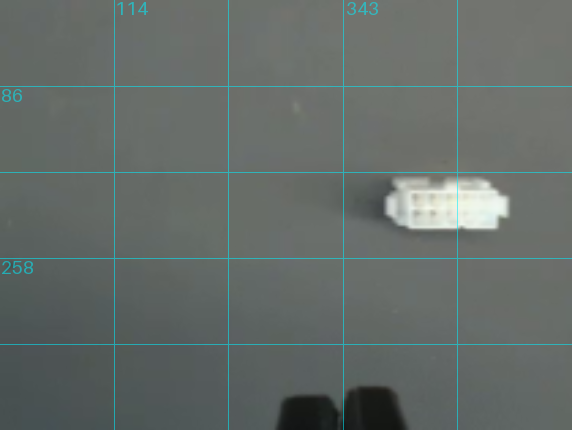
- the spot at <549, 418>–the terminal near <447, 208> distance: 3 inches
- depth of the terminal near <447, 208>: 9 inches
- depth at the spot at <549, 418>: 11 inches
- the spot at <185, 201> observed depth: 10 inches
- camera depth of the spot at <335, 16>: 10 inches
